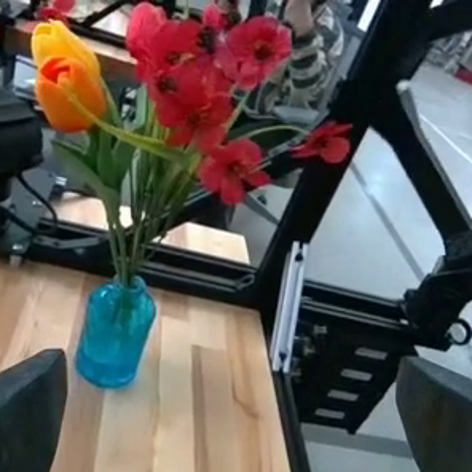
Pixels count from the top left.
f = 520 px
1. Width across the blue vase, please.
0.059m
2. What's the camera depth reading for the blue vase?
0.472m
